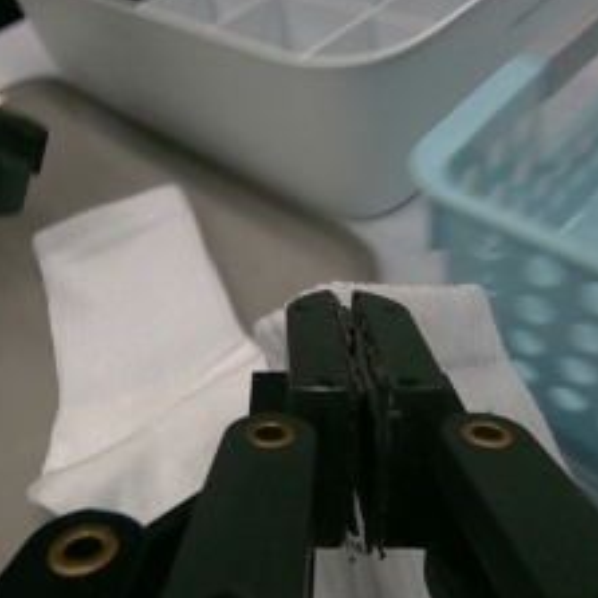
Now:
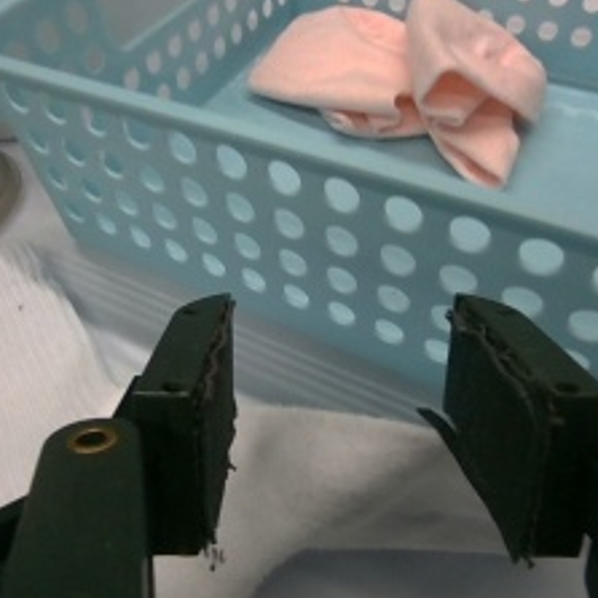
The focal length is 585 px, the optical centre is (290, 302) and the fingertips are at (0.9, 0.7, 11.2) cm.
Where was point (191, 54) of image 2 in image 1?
[594, 149]
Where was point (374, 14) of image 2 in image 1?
out of view
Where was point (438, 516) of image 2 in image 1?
out of view
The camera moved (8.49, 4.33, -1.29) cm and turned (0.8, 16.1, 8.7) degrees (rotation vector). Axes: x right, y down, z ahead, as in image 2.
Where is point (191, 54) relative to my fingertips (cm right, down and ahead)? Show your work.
Match in image 1: (594, 149)
Lens distortion: small
With the camera's turn undone = (594, 149) rotated by (-0.8, -16.1, -8.7) degrees = (385, 143)
Disparity in x = 385 - 191 = 194 px
Pixels from centre = 385 - 290 = 95 px
Depth = (focal length * move right - pixels from centre * move ahead) / disparity = (585 * 8.49 - 95 * (-1.29)) / 194 = (4966.65 - (-122.55)) / 194 = 5089.2 / 194 = 26.2 cm
Right of the camera = (x - centre x) * depth / focal length = (191 - 290) * 26.2 / 585 = -4.4 cm
Down from the camera = (y - centre y) * depth / focal length = (54 - 302) * 26.2 / 585 = -11.1 cm
From the fingertips = (right, down, depth) - fingertips = (-4.4, -11.1, 26.2) - (0.9, 0.7, 11.2) = (-5.3, -11.8, 15.0) cm
Between the fingers? no
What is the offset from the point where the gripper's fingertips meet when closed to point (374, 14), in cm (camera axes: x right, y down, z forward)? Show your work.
Match in image 1: out of view, so can't triangulate
Depth by eye: about 29.2 cm
Right of the camera = (x - centre x) * depth / focal length = (374 - 290) * 29.2 / 585 = 4.2 cm
Down from the camera = (y - centre y) * depth / focal length = (14 - 302) * 29.2 / 585 = -14.4 cm
From the fingertips = (right, down, depth) - fingertips = (4.2, -14.4, 29.2) - (0.9, 0.7, 11.2) = (3.3, -15.1, 18.0) cm
Between the fingers? no
